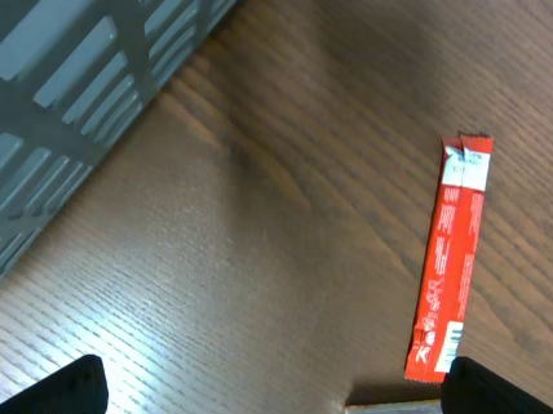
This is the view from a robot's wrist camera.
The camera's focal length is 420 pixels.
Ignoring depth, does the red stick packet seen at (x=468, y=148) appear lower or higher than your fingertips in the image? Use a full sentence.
The red stick packet seen at (x=468, y=148) is higher in the image.
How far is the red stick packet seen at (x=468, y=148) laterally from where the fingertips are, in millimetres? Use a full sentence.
To be in line with the red stick packet, the fingertips should slide 124 millimetres to the right.
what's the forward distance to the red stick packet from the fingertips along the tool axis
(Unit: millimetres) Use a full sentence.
In the pointing direction, the distance still to close between the jaws and the red stick packet is 189 millimetres.
